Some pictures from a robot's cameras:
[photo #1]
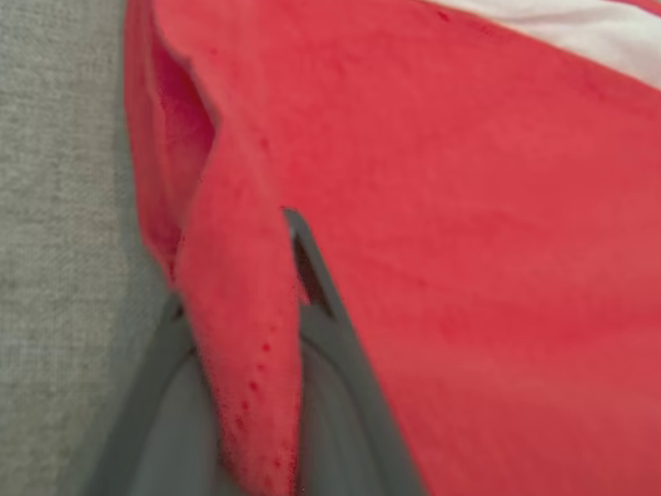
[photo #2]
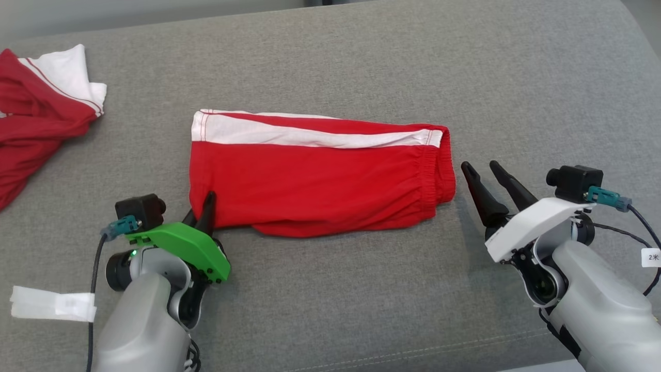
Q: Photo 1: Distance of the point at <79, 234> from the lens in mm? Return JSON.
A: {"value_mm": 94}
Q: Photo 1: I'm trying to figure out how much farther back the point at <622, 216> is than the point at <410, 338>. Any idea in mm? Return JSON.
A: {"value_mm": 43}
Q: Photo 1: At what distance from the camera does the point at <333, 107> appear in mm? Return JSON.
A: {"value_mm": 126}
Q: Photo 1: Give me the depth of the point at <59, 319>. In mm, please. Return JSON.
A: {"value_mm": 88}
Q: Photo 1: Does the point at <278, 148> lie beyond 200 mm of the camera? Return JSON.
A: {"value": false}
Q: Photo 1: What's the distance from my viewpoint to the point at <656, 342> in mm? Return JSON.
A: {"value_mm": 142}
